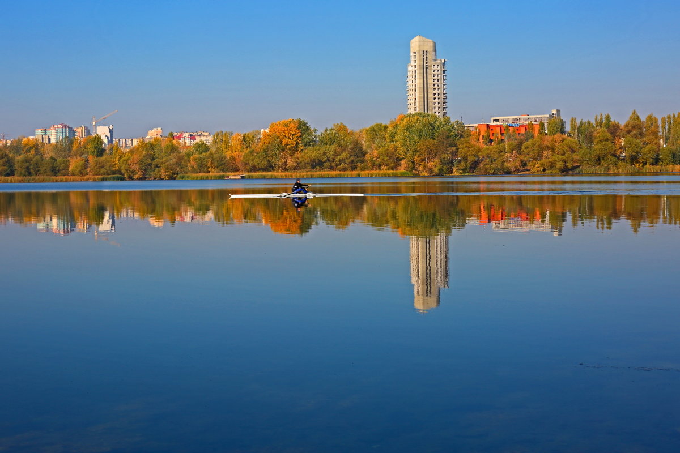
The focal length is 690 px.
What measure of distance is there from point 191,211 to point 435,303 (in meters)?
26.2

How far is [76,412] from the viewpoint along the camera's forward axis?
7.00 m

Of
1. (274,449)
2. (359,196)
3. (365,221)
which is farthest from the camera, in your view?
(359,196)

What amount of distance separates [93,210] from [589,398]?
116ft

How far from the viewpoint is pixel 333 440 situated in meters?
6.27

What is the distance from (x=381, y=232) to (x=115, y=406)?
16.6 m

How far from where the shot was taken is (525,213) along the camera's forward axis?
29969 mm

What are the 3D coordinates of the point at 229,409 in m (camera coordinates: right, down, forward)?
(-1.13, 1.86, 7.01)

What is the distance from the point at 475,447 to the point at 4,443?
4272mm

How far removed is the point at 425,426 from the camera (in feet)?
21.4

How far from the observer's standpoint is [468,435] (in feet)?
20.7

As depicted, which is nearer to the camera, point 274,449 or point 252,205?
point 274,449

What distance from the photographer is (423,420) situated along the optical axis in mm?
6645

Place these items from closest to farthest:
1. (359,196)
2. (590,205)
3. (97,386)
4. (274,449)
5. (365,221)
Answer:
(274,449), (97,386), (365,221), (590,205), (359,196)

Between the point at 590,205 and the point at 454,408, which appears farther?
the point at 590,205

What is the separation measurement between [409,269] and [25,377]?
28.8ft

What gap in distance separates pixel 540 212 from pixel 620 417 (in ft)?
81.9

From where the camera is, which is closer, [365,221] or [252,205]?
[365,221]

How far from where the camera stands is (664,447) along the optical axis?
19.6ft

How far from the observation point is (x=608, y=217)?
2772 cm

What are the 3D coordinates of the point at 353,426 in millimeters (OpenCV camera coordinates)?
(132, 1908, 6543)

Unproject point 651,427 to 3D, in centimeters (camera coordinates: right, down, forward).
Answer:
(289, 187, 638)

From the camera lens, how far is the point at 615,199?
39.3 meters
